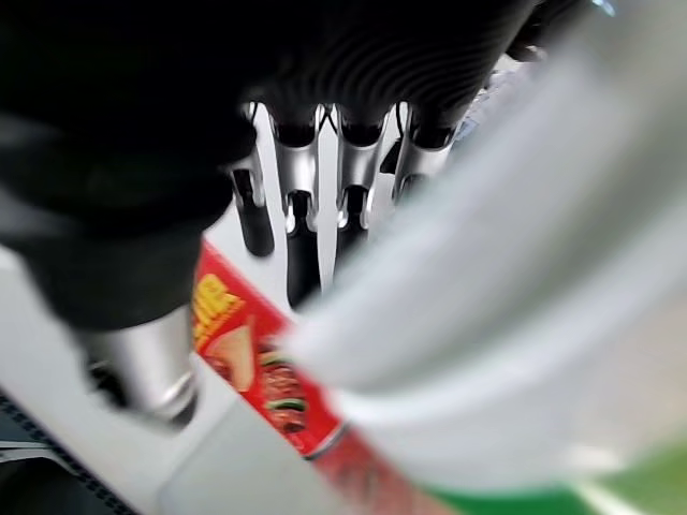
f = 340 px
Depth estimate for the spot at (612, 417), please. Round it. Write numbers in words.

six inches

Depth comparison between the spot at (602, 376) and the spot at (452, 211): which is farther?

the spot at (602, 376)

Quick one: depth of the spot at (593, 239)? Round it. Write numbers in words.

four inches

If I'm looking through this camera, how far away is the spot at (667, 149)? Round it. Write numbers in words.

four inches

